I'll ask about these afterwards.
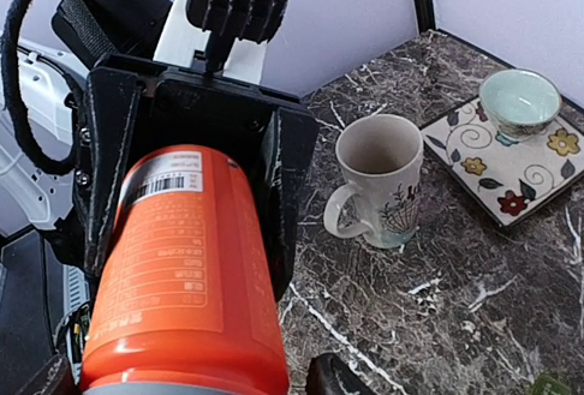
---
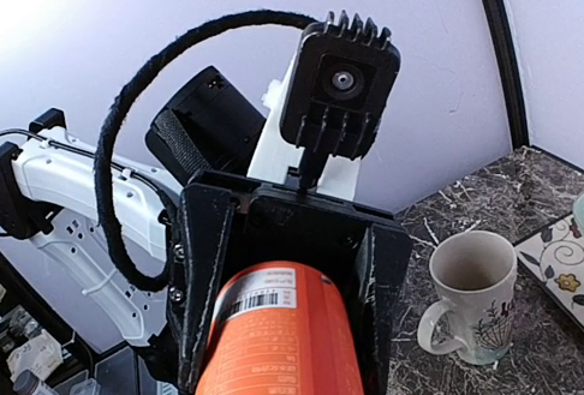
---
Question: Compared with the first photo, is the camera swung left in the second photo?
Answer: Yes

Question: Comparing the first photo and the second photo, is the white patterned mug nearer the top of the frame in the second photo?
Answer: No

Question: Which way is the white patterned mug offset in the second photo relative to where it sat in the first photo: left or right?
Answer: Right

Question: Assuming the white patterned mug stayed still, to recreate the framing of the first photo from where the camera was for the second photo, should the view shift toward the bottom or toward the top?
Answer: Toward the bottom

